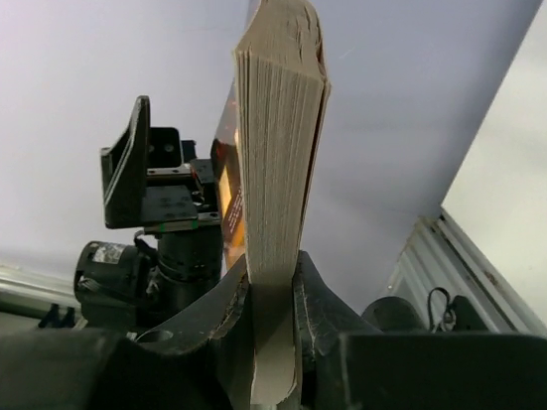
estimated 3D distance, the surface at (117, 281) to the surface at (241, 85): 0.297m.
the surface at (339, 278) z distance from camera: 0.702m.
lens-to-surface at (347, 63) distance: 0.541m.
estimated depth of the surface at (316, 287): 0.104m.
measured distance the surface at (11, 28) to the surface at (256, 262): 0.611m.
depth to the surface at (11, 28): 0.542m.
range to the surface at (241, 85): 0.082m.
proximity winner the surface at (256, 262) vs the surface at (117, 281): The surface at (256, 262).
